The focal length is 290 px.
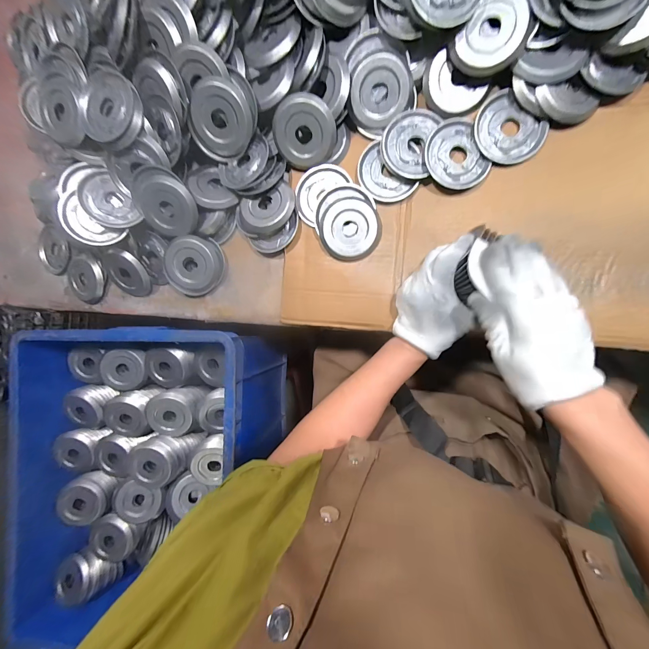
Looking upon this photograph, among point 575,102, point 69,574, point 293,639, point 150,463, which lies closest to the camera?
point 293,639

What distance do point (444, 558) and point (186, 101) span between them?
567 millimetres

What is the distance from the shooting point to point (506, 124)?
1.224ft

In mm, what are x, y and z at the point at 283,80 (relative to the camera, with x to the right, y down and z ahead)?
(-55, -329, 397)

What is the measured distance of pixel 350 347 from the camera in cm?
58.7

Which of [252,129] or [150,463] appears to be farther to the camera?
[150,463]

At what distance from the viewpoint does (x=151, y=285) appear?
1.659ft

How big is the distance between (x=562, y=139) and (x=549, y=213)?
9.2 centimetres

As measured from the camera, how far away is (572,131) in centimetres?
36.5

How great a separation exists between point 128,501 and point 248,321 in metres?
0.416

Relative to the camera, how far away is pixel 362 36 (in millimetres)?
367

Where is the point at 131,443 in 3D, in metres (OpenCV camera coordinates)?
(-0.374, 0.230, 0.570)

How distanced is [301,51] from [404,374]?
1.467 feet

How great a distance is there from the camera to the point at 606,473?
25.2 cm

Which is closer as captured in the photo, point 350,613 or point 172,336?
point 350,613

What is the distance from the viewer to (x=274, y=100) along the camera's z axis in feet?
1.316

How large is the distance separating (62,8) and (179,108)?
0.232 m

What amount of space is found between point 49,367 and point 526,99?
2.923 feet

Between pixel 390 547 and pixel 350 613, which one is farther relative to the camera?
pixel 390 547

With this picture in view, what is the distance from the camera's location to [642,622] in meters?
0.159

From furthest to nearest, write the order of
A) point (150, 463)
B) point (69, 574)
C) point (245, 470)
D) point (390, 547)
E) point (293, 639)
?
point (69, 574) > point (150, 463) > point (245, 470) > point (390, 547) > point (293, 639)

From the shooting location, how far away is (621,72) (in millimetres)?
345

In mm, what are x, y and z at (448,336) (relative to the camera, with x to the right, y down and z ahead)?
(148, 15, 352)
